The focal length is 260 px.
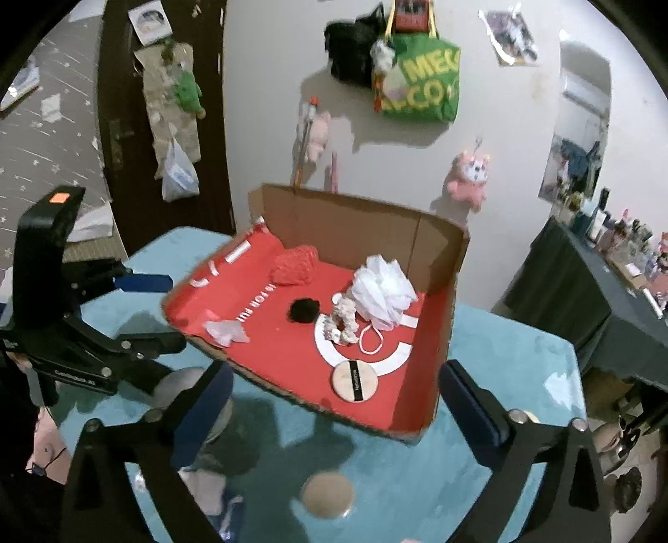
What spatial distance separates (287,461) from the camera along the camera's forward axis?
0.713 feet

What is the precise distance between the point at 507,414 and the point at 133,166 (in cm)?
142.1

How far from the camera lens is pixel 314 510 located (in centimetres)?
12.8

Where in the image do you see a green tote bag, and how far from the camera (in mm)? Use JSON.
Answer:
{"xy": [422, 79], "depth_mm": 638}

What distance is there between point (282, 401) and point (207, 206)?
150.0 cm

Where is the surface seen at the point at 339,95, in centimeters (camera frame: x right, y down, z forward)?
(2.3, -89.1, 92.5)

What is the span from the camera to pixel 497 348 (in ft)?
1.094

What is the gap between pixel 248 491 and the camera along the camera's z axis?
0.611 feet

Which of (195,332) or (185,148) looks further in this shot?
(185,148)

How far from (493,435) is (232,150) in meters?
1.726

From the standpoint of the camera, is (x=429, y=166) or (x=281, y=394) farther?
(x=429, y=166)

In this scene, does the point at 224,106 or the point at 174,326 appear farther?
the point at 224,106

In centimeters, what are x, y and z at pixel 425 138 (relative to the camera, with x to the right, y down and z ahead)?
(39.0, -65.2, 90.9)

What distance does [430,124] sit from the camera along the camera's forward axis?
85.9 centimetres

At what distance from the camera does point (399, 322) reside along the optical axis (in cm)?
35.9

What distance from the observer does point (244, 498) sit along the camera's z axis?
179 millimetres

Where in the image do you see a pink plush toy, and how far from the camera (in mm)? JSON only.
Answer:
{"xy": [469, 173], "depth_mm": 836}

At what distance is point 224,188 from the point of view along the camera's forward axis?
1481mm

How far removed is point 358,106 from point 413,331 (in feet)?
3.450
